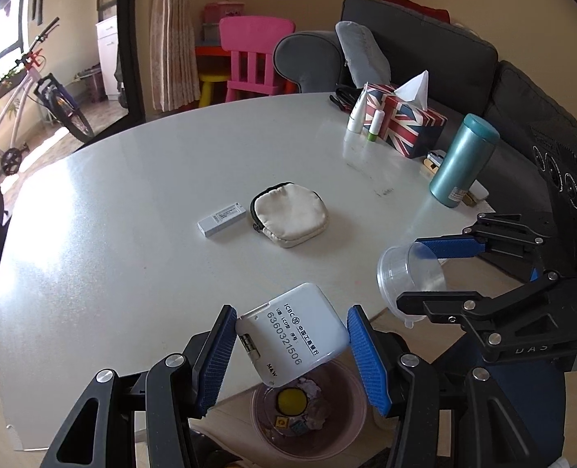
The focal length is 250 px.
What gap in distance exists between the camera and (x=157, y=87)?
3.569 feet

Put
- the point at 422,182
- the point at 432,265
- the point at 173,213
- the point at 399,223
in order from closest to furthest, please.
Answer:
the point at 432,265
the point at 173,213
the point at 399,223
the point at 422,182

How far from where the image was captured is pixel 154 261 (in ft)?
0.81

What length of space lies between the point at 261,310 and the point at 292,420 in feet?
1.80

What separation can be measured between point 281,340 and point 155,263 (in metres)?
0.20

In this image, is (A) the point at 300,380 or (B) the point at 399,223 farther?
(A) the point at 300,380

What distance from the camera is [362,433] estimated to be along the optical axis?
0.48 m

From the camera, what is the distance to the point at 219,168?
1.167 feet

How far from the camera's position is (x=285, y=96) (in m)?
0.58

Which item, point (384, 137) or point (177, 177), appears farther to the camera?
point (384, 137)

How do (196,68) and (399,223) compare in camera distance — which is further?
(196,68)

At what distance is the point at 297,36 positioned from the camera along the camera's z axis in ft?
1.95

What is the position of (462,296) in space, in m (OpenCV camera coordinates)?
(0.100, 0.034, 0.115)

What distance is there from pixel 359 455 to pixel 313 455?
0.27 metres

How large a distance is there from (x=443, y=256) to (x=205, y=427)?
2.083 feet

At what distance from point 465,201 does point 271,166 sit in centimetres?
35.6

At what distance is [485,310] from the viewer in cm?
9.8

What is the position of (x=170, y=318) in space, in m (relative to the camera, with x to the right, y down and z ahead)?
(-0.112, 0.079, 0.210)

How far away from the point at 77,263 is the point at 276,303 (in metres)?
0.28

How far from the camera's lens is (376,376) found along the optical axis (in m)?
0.07

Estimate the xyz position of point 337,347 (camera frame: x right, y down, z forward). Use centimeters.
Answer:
(2.3, 5.4, 10.8)

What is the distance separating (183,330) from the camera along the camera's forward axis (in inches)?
8.06

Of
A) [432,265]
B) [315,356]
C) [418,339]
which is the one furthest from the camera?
[418,339]
